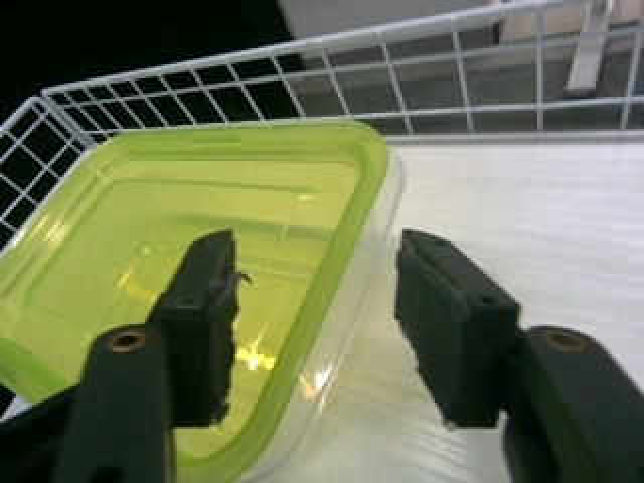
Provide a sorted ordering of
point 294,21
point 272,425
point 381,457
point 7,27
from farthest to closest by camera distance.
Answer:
point 294,21 → point 7,27 → point 381,457 → point 272,425

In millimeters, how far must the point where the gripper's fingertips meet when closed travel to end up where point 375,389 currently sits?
48

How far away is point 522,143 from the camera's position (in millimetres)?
172

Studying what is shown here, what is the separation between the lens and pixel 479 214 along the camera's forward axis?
0.525 feet

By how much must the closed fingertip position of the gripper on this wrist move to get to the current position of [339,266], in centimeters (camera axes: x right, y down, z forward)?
(0.6, 0.0, -0.6)

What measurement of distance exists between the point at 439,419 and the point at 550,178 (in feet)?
0.300

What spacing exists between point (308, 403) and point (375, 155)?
0.079 metres

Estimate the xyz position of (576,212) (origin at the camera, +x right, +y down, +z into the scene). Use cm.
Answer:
(8.1, -0.9, 14.7)

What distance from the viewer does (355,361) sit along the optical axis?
0.143 metres

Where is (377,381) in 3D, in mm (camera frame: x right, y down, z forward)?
(17, 43, 137)

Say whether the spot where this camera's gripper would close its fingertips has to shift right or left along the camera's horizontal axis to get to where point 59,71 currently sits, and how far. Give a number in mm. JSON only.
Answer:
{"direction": "left", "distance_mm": 665}

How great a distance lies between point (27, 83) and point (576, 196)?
121.5 centimetres

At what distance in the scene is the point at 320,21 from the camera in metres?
1.803

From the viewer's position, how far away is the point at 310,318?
0.326ft

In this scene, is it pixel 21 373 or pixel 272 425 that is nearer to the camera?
pixel 272 425

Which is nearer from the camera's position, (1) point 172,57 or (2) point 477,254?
(2) point 477,254

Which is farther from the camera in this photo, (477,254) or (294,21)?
(294,21)

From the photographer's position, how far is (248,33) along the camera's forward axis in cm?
141.3

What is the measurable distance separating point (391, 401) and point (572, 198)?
89 millimetres

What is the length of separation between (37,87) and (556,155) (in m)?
1.203

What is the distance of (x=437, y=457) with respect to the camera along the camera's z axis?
0.391 ft

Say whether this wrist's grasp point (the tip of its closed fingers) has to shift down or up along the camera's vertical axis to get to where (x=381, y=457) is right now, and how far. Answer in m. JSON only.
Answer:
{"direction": "down", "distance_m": 0.054}

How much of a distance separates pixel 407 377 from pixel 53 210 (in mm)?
168

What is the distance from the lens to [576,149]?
0.162 meters

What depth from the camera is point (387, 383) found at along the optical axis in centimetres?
13.5

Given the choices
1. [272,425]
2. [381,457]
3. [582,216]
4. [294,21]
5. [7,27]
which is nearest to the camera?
[272,425]

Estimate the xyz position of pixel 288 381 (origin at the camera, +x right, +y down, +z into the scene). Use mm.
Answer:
(-7, 30, 92)
